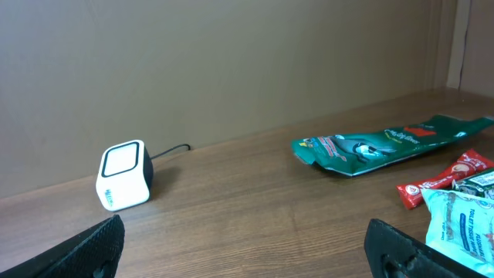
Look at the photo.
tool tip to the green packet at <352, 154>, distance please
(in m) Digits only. 0.375
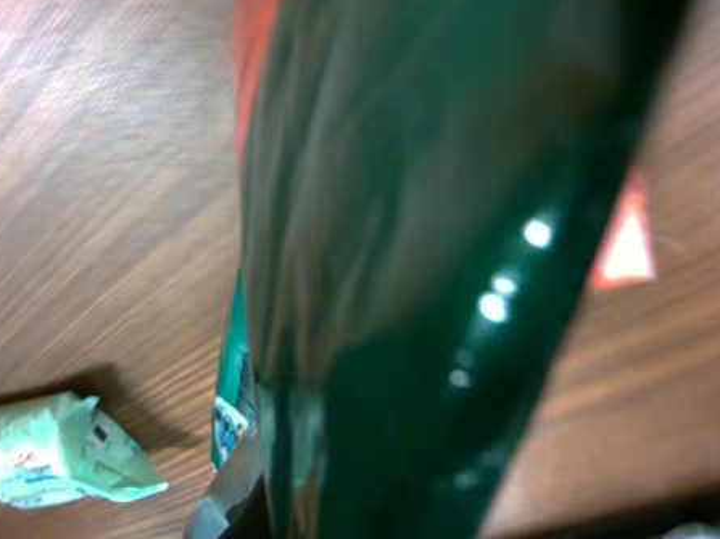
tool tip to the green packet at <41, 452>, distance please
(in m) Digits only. 0.208
